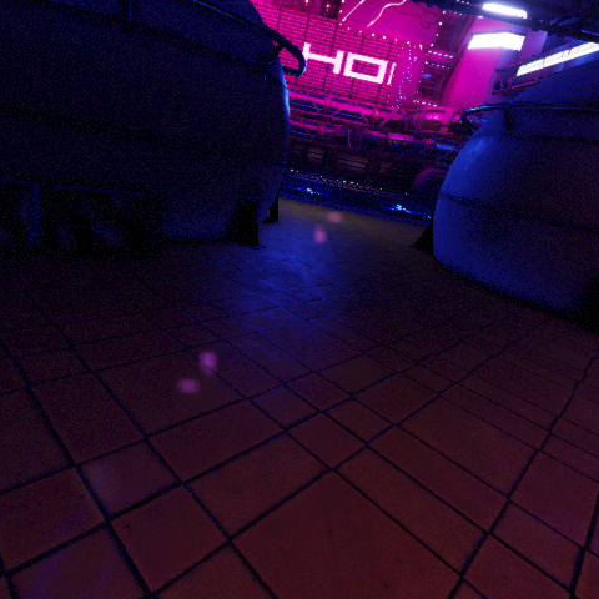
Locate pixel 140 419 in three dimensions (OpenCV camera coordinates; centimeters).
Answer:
(-111, 83, 271)

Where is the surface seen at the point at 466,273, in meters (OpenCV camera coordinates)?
(3.90, -0.62, 9.76)

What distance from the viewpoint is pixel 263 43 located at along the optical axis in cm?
746

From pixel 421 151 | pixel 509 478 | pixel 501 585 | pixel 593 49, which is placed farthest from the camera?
pixel 421 151

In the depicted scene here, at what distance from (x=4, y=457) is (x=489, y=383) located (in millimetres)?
4445

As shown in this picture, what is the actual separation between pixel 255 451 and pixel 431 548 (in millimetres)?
1164

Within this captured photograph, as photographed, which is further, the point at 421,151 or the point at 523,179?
the point at 421,151

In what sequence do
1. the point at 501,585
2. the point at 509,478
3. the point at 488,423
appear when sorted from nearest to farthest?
the point at 501,585 → the point at 509,478 → the point at 488,423

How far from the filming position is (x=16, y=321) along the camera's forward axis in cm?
348

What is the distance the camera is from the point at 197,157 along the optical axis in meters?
6.53

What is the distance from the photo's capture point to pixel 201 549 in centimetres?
198

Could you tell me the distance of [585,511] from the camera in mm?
2977

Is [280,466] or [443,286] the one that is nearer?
[280,466]

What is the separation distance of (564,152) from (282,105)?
17.9ft

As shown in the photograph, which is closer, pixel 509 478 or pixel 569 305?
pixel 509 478

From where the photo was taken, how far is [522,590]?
7.37ft

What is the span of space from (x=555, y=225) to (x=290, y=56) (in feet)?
130

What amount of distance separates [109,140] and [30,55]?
145 centimetres

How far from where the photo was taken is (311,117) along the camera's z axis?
143 feet

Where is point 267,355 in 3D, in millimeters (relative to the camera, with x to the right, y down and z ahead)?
(-333, 552, 3998)

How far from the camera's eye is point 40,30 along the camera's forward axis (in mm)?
5256

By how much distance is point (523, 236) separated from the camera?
8.30 metres

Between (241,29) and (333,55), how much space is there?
3879 cm
